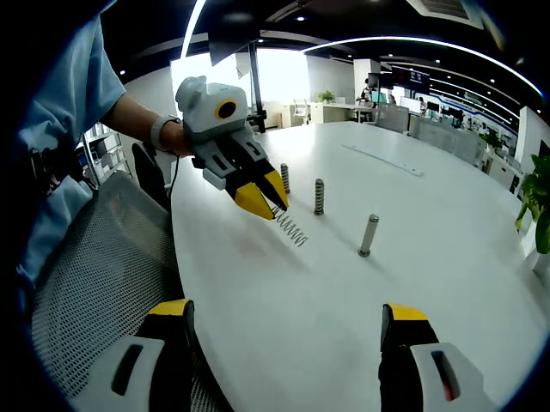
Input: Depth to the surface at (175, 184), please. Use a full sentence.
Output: From the lens, the surface at (175, 184) is about 460mm away.
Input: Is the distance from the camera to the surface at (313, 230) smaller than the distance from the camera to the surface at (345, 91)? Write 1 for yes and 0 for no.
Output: 1
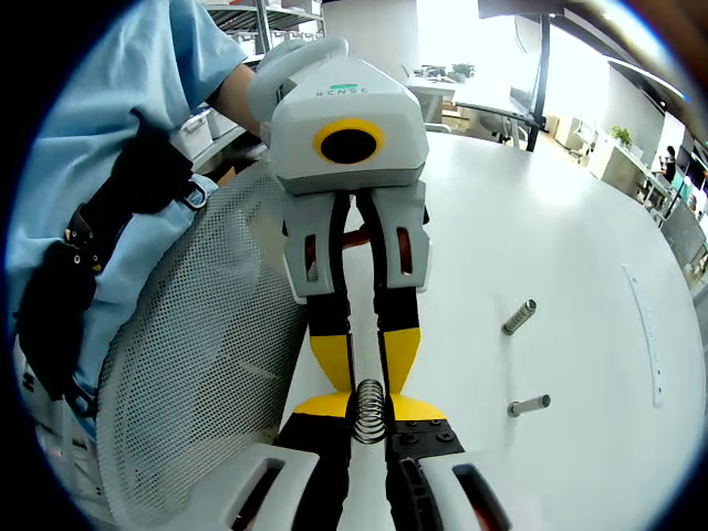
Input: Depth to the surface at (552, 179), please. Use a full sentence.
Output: From the lens, the surface at (552, 179) is about 423mm away.
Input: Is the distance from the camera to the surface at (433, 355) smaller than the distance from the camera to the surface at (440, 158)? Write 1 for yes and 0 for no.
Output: 1
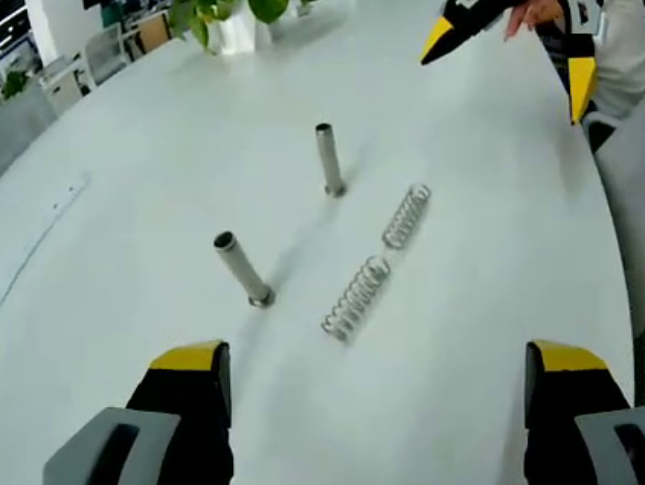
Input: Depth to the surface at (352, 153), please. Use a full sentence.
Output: From the lens, the surface at (352, 153) is about 273mm away.
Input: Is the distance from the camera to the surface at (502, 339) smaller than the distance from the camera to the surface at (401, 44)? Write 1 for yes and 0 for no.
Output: 1
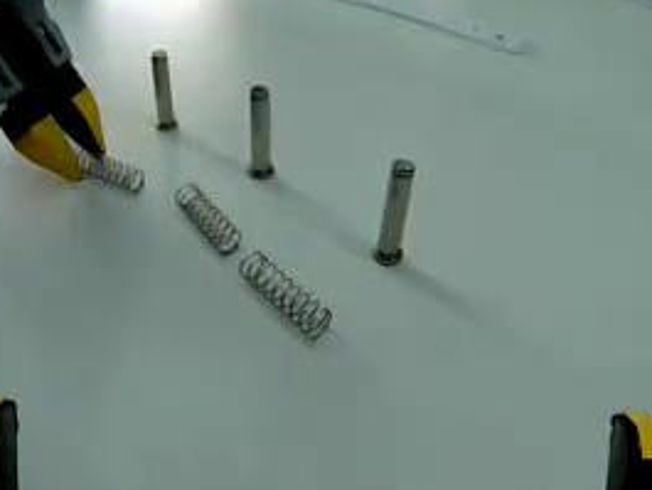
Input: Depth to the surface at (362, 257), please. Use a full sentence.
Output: From the lens, the surface at (362, 257) is about 282mm away.
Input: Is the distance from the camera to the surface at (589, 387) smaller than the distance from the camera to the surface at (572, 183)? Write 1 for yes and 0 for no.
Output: 1
